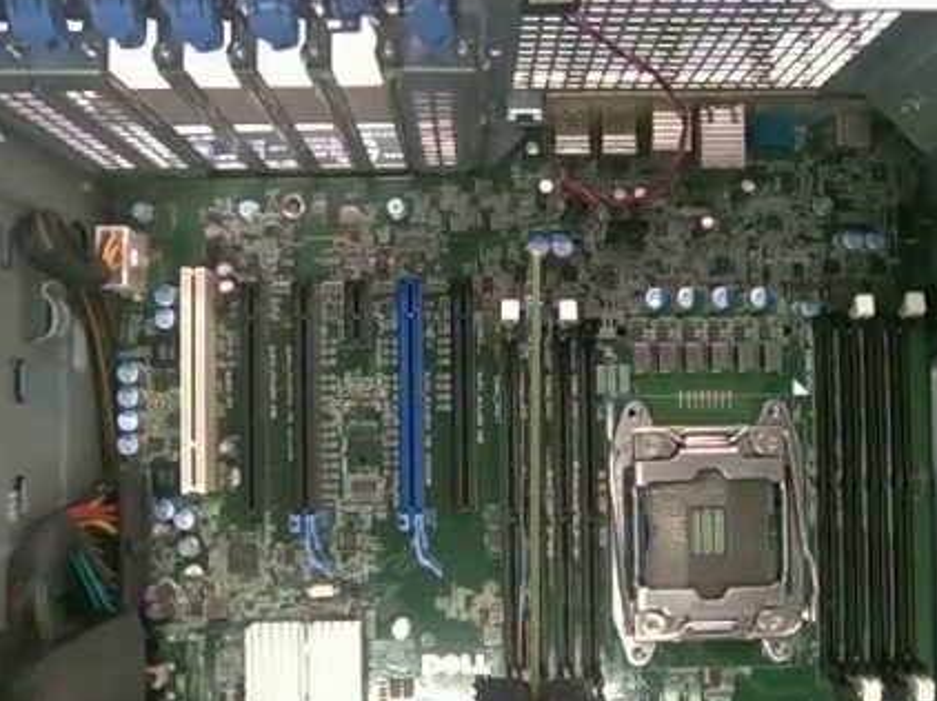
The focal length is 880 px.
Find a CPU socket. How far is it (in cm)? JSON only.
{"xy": [711, 555], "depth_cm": 34.4}
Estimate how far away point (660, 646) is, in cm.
34.5
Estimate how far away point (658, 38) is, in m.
0.270
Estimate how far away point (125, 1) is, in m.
0.224
